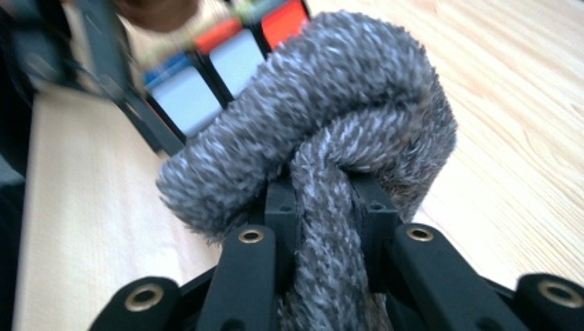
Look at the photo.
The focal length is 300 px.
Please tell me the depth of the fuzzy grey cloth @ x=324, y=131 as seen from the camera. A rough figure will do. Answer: Roughly 9 cm.
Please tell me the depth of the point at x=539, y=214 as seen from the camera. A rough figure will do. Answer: Roughly 19 cm.
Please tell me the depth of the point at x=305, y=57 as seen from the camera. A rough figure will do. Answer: Roughly 8 cm.
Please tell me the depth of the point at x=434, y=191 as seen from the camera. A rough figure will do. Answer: Roughly 20 cm.
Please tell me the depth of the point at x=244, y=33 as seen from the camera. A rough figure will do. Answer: Roughly 10 cm.
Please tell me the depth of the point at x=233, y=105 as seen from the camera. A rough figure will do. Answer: Roughly 9 cm.
